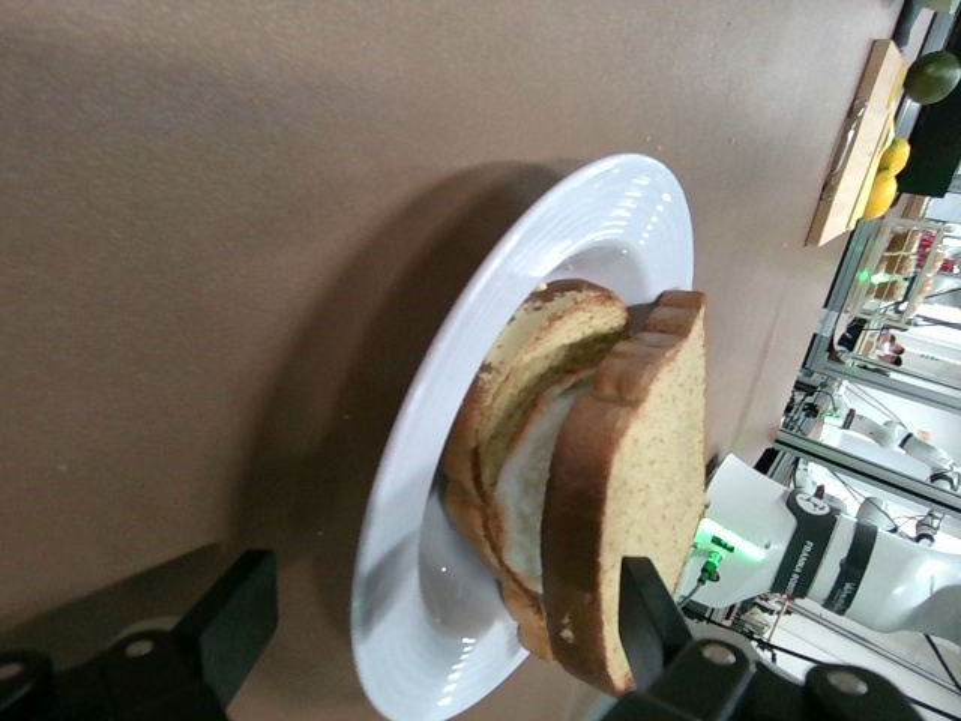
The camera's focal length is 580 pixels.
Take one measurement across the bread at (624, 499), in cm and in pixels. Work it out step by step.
Real span ≈ 13.5 cm
Endpoints: (600, 686), (649, 318)
Apparent span = √((649 - 600)² + (686 - 318)²) = 371 px
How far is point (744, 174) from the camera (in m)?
0.417
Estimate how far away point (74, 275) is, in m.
0.101
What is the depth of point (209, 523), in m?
0.142
